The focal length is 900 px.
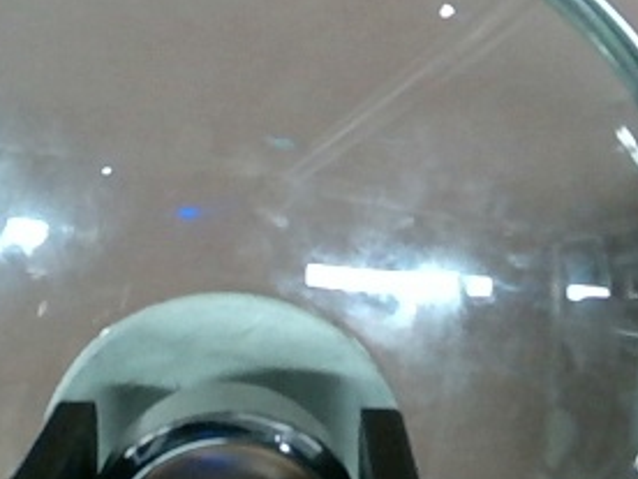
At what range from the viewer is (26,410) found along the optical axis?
24.6 cm

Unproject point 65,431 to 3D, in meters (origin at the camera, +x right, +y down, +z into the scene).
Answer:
(-0.041, 0.031, 0.148)

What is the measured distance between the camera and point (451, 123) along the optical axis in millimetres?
379

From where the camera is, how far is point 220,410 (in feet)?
0.487

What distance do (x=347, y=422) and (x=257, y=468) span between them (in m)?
0.034

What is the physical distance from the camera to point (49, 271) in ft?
0.829

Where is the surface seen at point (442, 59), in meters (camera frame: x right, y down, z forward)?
(0.052, -0.077, 0.377)

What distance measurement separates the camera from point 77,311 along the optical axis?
0.250 meters

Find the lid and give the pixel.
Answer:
(206, 207)

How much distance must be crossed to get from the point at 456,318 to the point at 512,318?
0.020m

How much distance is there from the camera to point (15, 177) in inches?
10.03

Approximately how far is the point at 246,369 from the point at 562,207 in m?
0.218

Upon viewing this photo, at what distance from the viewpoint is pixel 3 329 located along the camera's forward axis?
0.808 ft

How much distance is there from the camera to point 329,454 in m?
0.147
